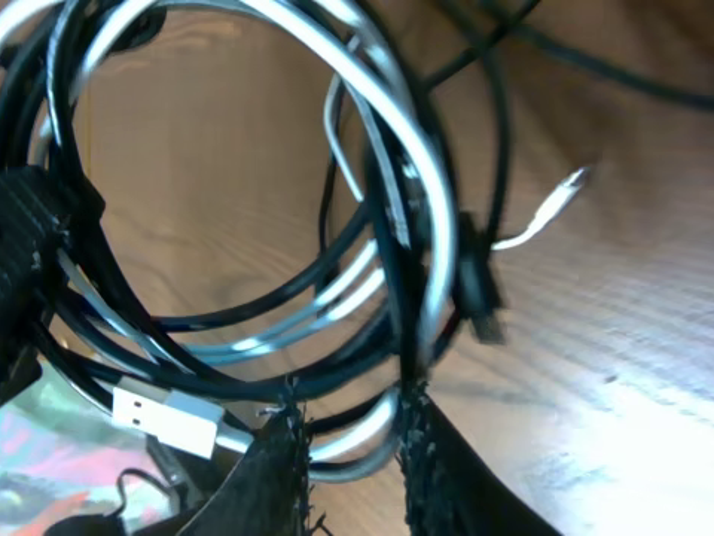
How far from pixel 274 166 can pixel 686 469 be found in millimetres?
285

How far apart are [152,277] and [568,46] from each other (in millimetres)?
511

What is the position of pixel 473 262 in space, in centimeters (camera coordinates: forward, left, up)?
(10.6, -2.5, 0.1)

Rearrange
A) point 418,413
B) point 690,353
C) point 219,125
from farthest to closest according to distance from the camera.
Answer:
1. point 219,125
2. point 690,353
3. point 418,413

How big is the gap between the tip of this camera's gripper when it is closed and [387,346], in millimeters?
28

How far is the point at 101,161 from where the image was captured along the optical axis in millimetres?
717

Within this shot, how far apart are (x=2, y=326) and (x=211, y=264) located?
325 mm

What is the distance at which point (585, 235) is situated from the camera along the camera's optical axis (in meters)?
0.185

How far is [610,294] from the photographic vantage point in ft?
0.587

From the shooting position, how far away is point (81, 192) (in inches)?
4.75

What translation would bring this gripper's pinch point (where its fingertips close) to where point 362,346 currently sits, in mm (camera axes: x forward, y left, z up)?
(22, -5, 16)

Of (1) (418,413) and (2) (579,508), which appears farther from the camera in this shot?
(2) (579,508)

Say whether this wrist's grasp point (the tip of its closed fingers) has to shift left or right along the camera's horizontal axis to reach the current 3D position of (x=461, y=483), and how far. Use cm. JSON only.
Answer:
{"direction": "right", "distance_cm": 1.8}

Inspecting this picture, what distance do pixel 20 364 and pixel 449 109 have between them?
0.197 metres

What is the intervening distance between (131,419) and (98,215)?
0.177ft

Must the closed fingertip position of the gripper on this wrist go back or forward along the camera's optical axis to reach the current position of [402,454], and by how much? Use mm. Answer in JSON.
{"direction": "back", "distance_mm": 19}

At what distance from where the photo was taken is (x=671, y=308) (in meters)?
0.165

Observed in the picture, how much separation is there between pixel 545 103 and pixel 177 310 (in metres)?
0.428

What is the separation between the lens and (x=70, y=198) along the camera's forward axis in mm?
116

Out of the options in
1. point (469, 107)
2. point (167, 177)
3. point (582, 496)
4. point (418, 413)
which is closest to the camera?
point (418, 413)

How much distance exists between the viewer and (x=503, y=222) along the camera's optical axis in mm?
210

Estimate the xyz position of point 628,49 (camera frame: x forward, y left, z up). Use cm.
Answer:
(16.9, -9.4, 7.5)

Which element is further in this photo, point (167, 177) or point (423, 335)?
point (167, 177)

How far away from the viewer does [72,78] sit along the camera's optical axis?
11.1 cm

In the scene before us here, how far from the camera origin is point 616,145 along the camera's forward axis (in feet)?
0.571

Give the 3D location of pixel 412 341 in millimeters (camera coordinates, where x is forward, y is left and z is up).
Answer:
(108, -12, -16)

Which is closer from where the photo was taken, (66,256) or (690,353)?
(66,256)
